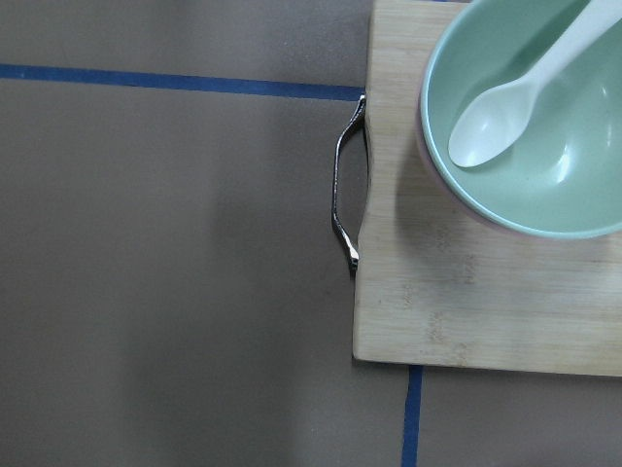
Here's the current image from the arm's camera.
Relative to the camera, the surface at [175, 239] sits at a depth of 0.307 metres.
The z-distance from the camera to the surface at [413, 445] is 0.298 metres.
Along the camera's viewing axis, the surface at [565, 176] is 0.264 metres out.
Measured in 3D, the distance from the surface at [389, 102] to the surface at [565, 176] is 0.116 metres.
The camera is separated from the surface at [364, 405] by 0.299 metres.
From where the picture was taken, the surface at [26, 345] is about 0.306 metres away.
